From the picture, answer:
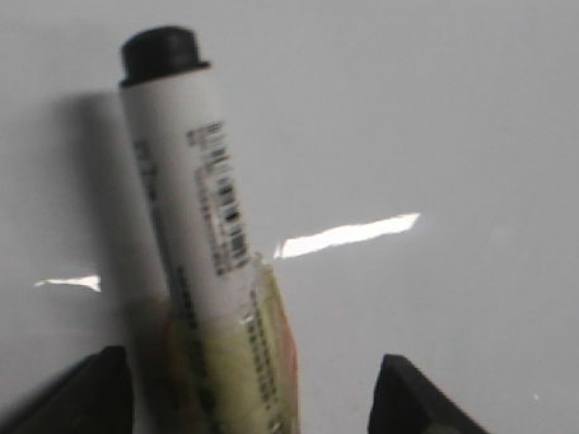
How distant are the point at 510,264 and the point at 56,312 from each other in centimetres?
13.0

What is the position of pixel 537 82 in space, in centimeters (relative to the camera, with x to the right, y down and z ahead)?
(7.2, -3.9, 18.9)

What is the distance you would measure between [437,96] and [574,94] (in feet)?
0.195

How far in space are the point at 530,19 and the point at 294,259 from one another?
103 mm

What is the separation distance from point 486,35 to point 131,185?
0.110 m

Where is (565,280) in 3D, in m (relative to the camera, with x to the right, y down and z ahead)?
(0.086, 0.020, 0.203)

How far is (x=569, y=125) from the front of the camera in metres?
0.199

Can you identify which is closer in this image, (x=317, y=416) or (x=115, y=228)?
(x=115, y=228)

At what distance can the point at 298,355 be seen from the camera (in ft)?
0.476

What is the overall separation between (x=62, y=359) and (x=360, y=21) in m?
0.100

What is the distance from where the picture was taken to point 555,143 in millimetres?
196

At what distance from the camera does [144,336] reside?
12.4 centimetres

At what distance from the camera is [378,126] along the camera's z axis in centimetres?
15.6

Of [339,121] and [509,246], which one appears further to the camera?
[509,246]

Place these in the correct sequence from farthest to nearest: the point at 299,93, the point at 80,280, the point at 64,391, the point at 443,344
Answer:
the point at 443,344 → the point at 299,93 → the point at 80,280 → the point at 64,391

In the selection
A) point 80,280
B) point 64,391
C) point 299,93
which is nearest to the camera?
point 64,391

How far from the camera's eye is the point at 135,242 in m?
0.122

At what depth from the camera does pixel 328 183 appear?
0.148m

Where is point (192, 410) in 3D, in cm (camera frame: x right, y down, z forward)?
(-1.8, 3.6, 11.7)

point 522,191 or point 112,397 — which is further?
point 522,191

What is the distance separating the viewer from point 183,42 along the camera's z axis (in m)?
0.100

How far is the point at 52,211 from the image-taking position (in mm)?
112

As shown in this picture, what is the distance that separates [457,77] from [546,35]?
4.0 cm
